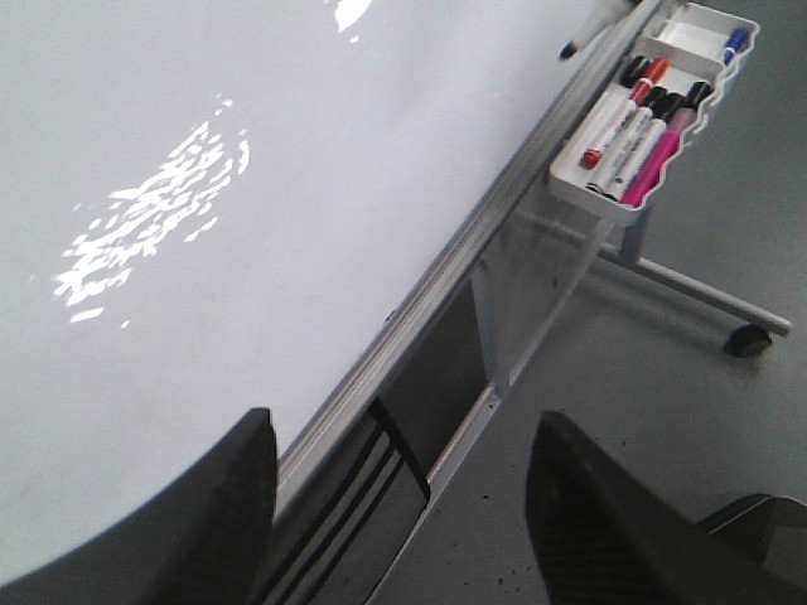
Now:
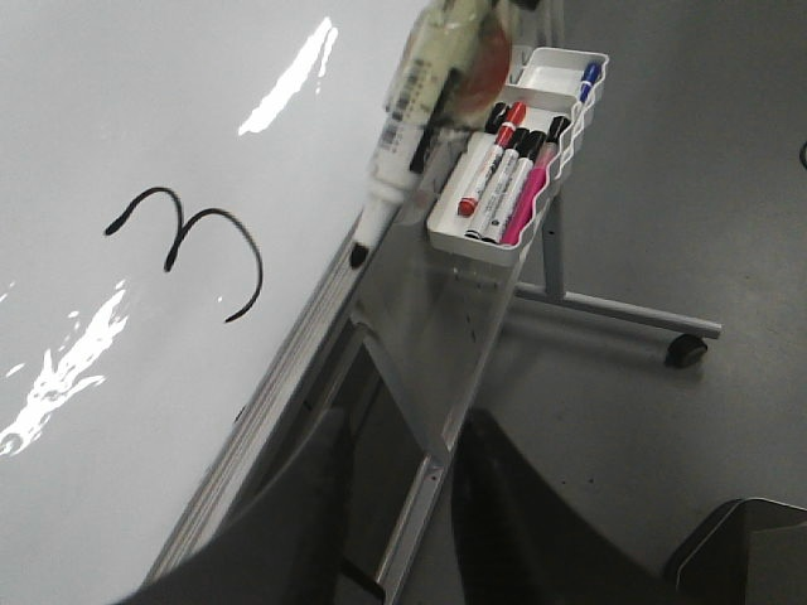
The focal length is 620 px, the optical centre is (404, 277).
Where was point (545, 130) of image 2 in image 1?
[684, 94]
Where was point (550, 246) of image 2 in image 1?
hidden
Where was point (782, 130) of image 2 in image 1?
out of view
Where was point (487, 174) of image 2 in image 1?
[616, 129]
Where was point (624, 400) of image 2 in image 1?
[675, 375]
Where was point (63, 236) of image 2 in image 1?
[272, 125]
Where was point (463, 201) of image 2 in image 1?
[588, 152]
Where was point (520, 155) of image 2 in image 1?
[654, 116]
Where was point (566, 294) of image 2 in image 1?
[641, 260]
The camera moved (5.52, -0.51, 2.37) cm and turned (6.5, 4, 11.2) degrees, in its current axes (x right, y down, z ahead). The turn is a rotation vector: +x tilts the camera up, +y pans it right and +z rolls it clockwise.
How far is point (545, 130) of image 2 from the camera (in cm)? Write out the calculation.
Match in image 1: (684, 94)
Lens distortion: small
With the camera's turn undone = (684, 94) rotated by (-6.5, -4, -11.2) degrees = (595, 128)
Parallax in x = 595 − 545 = 50 px
Pixels from centre = 595 − 404 = 191 px
Depth = (focal length × move right − pixels from centre × move ahead) / parallax = (620 × 5.52 − 191 × 2.37) / 50 = (3422.4 − 452.67) / 50 = 2969.73 / 50 = 59.4 cm
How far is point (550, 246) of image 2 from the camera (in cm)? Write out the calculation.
Match in image 1: hidden, so can't triangulate
Depth ≈ 106.7 cm
